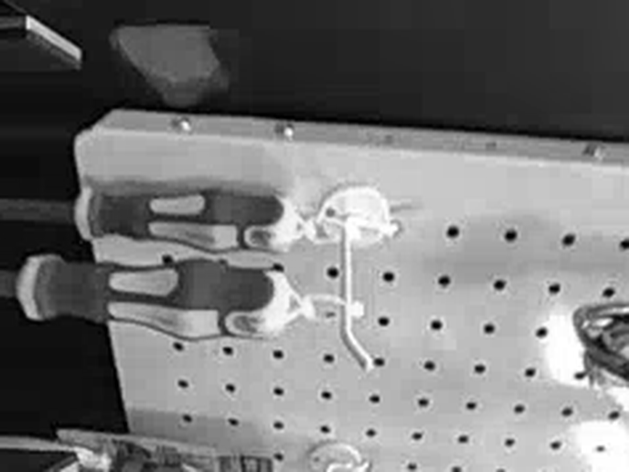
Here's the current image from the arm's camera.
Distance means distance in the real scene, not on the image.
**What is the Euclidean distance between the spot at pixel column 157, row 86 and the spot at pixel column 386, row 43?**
approx. 5 in

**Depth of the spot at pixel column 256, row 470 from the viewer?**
approx. 13 in

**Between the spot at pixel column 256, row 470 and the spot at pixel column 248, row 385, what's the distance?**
approx. 2 in

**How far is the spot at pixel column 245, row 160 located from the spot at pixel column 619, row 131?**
approx. 8 in

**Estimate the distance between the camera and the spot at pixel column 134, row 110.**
approx. 13 in

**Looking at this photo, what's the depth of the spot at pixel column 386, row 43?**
approx. 11 in

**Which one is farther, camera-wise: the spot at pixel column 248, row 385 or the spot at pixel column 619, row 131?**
the spot at pixel column 248, row 385

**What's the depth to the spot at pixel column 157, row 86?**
approx. 12 in

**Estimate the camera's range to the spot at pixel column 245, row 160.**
approx. 11 in

